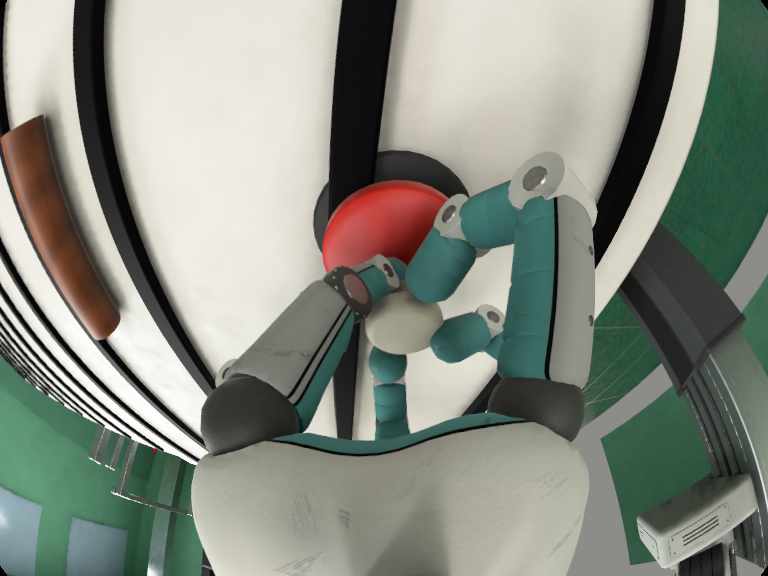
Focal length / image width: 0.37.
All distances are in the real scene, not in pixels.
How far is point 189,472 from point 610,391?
6.766m

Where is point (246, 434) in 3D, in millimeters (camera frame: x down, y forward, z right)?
(23, 37, -22)

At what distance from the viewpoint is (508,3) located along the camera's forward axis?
81 mm

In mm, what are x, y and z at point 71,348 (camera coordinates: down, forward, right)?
(110, 284, -567)

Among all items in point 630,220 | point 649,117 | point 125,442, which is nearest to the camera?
point 649,117

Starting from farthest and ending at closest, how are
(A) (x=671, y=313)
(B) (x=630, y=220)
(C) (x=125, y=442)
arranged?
(C) (x=125, y=442) → (A) (x=671, y=313) → (B) (x=630, y=220)

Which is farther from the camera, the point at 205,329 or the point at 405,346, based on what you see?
the point at 205,329

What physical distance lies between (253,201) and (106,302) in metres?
0.210

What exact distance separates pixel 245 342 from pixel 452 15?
0.295 metres

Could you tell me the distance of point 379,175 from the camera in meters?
0.145

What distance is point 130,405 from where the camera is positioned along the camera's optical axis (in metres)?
0.430

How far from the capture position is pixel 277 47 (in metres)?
0.098

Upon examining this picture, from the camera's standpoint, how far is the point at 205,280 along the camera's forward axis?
0.196 m

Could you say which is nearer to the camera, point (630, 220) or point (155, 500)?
point (630, 220)

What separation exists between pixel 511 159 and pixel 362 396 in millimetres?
290

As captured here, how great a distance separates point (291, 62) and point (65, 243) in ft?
0.767

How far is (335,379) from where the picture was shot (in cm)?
26.8

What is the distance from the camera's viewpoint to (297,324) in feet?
0.200

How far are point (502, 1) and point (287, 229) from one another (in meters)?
0.182

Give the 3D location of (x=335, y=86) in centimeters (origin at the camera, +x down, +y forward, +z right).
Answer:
(-9.1, 10.5, -2.2)

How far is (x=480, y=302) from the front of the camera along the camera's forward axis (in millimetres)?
220

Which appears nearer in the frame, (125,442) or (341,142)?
(341,142)

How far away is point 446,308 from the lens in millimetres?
224
